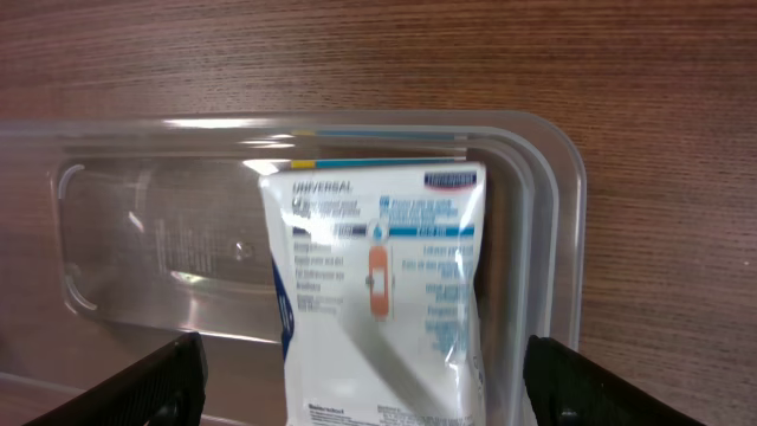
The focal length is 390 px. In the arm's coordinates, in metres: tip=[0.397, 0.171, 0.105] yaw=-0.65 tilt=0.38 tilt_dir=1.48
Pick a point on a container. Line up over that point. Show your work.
Container: at (135, 260)
Going straight down, the gripper lands at: (398, 301)
Offset right in the picture ≈ -0.188 m
Offset up in the picture ≈ -0.014 m, ignoring height (the point only appears above the landing spot because of the viewpoint)
Picture right, in the arm's axes = (cos(yaw), sin(yaw)) = (cos(-0.65), sin(-0.65)) = (0.796, -0.605)
Picture up, in the arm's axes = (-sin(yaw), cos(yaw)) = (0.605, 0.796)
Move = offset right × picture right + offset up × picture up = -0.188 × (0.796, -0.605) + (-0.014) × (0.605, 0.796) = (-0.158, 0.103) m
Target = tip + move = (0.397, 0.171) + (-0.158, 0.103) = (0.239, 0.274) m
Length of the move = √((-0.158)² + 0.103²) = 0.189 m
Already lined up (within 0.02 m)? 0.189 ≥ 0.02, so no
